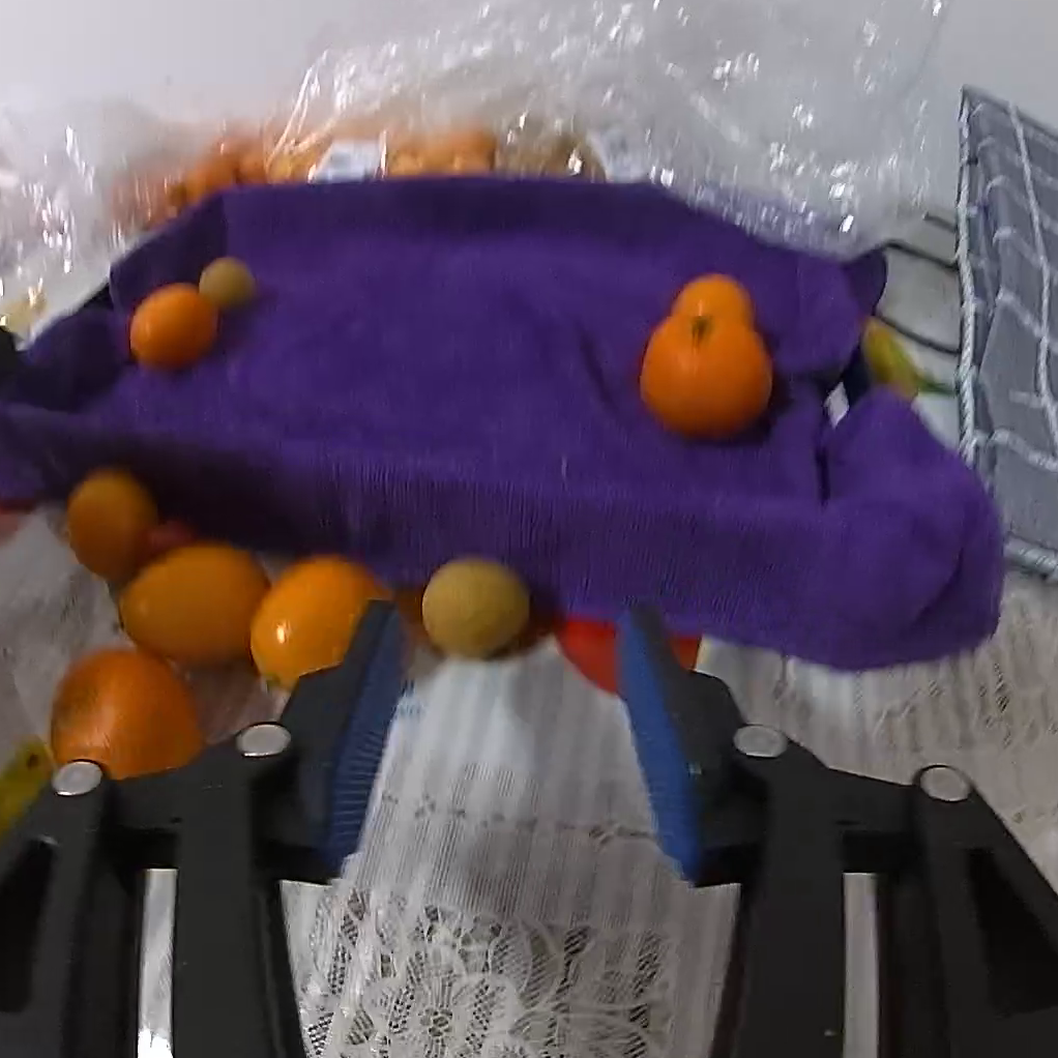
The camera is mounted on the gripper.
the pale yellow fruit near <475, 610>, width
2.6 centimeters
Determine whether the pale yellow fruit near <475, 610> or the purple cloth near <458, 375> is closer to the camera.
the pale yellow fruit
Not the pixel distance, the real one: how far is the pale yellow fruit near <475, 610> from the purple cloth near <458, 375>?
10.9 centimeters
